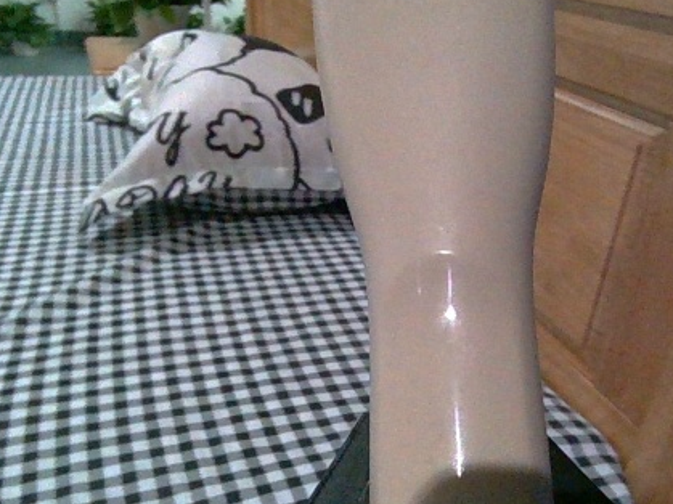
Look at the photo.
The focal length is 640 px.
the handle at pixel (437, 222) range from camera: 86 mm
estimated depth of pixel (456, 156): 89 mm
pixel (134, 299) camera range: 671 mm
